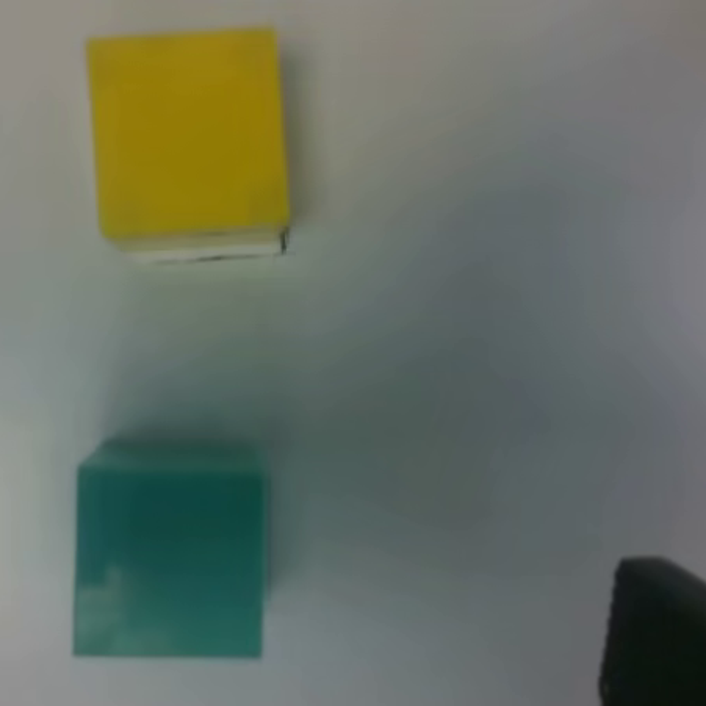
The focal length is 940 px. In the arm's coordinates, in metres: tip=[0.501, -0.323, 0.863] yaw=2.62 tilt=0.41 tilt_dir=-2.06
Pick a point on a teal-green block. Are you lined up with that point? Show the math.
Teal-green block: pixel (168, 547)
Going straight down, the gripper lands at: (244, 536)
Offset right in the picture ≈ -0.016 m
Offset up in the picture ≈ -0.002 m
Picture right, in the arm's axes = (cos(yaw), sin(yaw)) = (cos(2.62), sin(2.62)) = (-0.867, 0.498)
Picture up, in the arm's axes = (-sin(yaw), cos(yaw)) = (-0.498, -0.867)
Move = offset right * picture right + offset up * picture up = -0.016 * (-0.867, 0.498) + (-0.002) * (-0.498, -0.867) = (0.015, -0.006) m
New position = tip + move = (0.501, -0.323) + (0.015, -0.006) = (0.516, -0.329) m
Length of the move = sqrt(0.015^2 + (-0.006)^2) = 0.016 m
Lined up (within 0.02 m)? 0.016 < 0.02, so yes
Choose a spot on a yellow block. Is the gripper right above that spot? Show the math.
Yellow block: pixel (187, 138)
Going straight down, the gripper lands at: (244, 536)
Offset right in the picture ≈ -0.011 m
Offset up in the picture ≈ 0.081 m
Picture right, in the arm's axes = (cos(yaw), sin(yaw)) = (cos(2.62), sin(2.62)) = (-0.867, 0.498)
Picture up, in the arm's axes = (-sin(yaw), cos(yaw)) = (-0.498, -0.867)
Move = offset right * picture right + offset up * picture up = -0.011 * (-0.867, 0.498) + 0.081 * (-0.498, -0.867) = (-0.031, -0.076) m
New position = tip + move = (0.501, -0.323) + (-0.031, -0.076) = (0.470, -0.399) m
Length of the move = sqrt((-0.031)^2 + (-0.076)^2) = 0.082 m
Lined up (within 0.02 m)? 0.082 >= 0.02, so no
